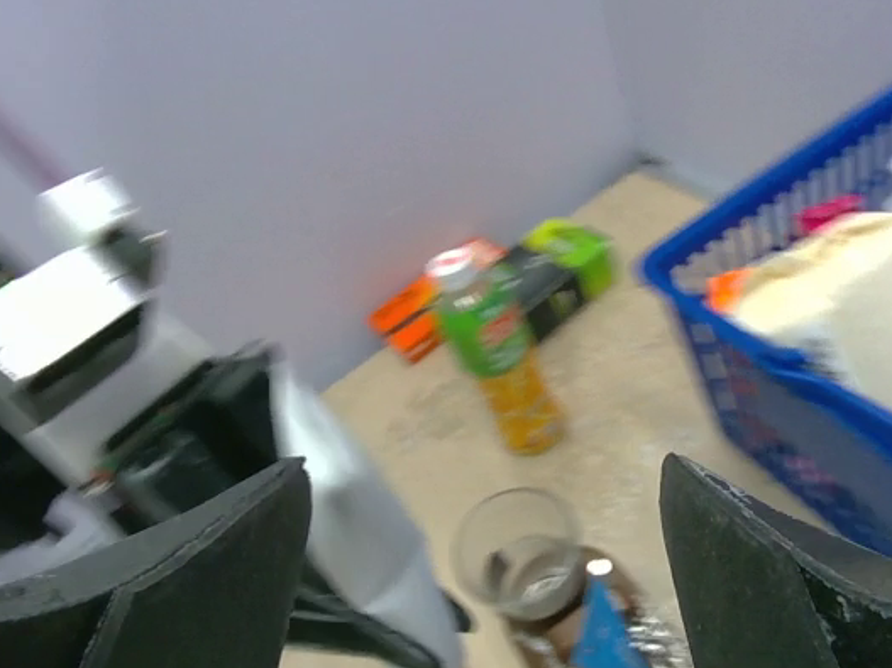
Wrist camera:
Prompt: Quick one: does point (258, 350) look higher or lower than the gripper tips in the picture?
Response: Higher.

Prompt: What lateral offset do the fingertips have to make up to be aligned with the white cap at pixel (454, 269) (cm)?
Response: Left 2.4 cm.

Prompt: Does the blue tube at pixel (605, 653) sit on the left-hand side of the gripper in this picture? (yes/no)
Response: No.

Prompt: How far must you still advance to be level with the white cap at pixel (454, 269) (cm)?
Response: 29.8 cm.

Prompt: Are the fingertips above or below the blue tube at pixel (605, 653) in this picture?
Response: Above.

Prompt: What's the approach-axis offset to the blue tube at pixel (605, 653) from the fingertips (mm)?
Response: 32 mm.

